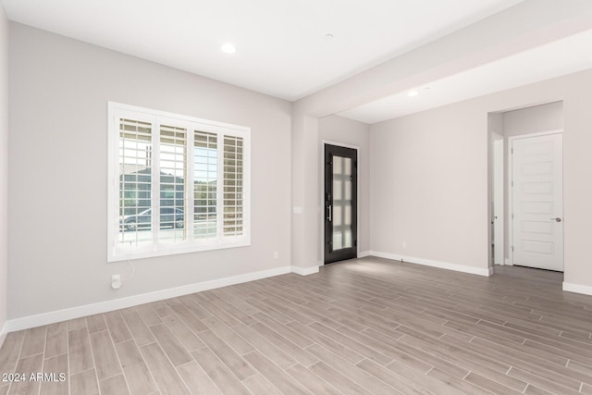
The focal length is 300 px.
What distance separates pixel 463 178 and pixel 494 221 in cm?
133

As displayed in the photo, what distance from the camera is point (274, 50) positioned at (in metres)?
3.38

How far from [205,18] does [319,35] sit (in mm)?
1126

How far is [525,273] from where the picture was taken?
5016 millimetres

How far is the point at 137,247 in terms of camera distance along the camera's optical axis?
3.52m

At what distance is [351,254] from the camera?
6176 mm

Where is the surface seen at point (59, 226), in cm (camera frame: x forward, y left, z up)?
(304, 242, -29)

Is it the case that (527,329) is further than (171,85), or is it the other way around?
(171,85)

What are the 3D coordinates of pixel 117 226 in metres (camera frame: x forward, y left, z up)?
(3.37, 2.02, -0.33)

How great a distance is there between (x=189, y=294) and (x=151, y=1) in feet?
10.7

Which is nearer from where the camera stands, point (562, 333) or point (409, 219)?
point (562, 333)

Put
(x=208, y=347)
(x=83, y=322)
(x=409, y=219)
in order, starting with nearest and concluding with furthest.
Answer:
(x=208, y=347)
(x=83, y=322)
(x=409, y=219)

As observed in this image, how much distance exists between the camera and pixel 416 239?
5.81m

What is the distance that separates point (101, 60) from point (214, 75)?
51.0 inches

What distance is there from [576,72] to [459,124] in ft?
5.14

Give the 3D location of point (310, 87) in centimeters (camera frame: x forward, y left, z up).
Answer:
(448, -22, 166)

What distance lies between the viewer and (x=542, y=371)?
2.16 meters

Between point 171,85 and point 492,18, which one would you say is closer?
point 492,18

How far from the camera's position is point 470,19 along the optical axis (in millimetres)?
2764

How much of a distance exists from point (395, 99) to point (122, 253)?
4620mm

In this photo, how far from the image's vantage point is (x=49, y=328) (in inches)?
113

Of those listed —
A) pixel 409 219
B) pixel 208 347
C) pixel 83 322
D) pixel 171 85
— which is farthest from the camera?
pixel 409 219

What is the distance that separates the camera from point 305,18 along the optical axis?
280 centimetres
